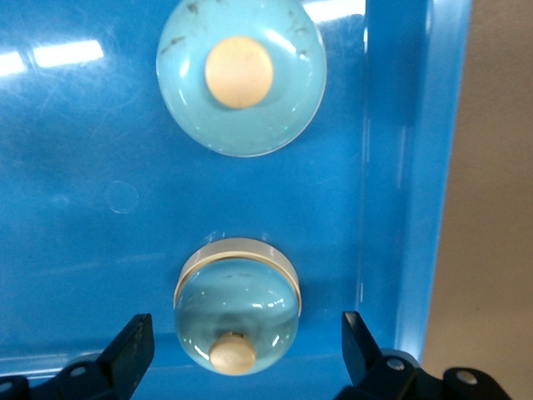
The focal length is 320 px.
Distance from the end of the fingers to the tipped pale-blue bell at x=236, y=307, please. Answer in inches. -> 1.3 in in a straight line.
